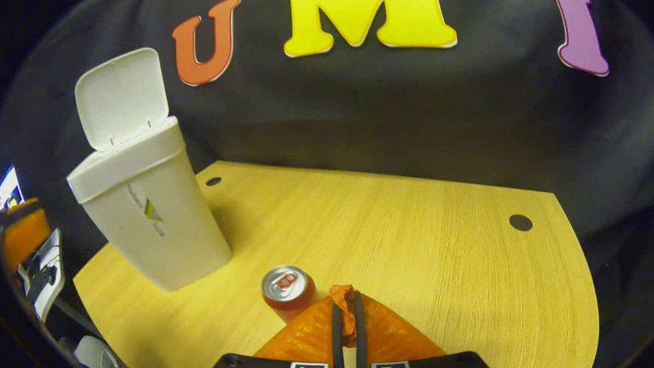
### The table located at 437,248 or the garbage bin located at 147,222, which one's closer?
The garbage bin.

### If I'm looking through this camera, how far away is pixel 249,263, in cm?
39.9 cm.

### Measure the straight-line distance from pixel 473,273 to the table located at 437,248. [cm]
8.4 cm.

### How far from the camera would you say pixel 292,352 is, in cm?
7.5 cm.

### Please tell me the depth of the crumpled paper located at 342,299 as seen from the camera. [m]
0.124 m.

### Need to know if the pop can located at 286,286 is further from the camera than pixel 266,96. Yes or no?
No.

